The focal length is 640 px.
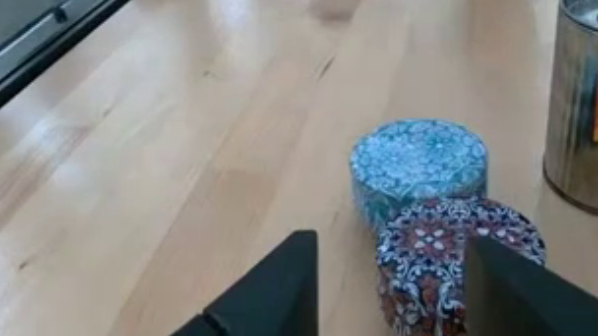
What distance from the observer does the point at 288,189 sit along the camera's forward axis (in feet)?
1.120

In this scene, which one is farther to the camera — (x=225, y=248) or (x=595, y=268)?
(x=225, y=248)

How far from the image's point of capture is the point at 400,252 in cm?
23.2

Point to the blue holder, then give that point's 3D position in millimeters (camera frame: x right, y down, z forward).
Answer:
(421,171), at (53, 2, 273)

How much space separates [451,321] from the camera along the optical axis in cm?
21.4

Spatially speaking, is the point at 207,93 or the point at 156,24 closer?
the point at 207,93

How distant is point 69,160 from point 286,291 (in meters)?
0.345

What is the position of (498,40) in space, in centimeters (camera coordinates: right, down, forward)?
(14.5, -9.2, 45.4)

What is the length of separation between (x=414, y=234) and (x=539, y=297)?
0.522 ft

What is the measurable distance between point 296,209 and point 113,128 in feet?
0.522

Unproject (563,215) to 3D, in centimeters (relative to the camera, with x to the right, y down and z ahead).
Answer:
(12.4, 2.2, 29.4)

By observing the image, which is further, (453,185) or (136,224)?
(136,224)

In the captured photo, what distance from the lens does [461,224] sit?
0.779 feet

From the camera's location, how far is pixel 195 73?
1.556 feet

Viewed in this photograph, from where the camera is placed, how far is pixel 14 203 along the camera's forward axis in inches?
14.46

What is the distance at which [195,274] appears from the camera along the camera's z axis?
0.298m

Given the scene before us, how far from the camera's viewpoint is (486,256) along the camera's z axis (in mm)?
95

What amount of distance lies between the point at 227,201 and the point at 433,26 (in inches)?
9.46
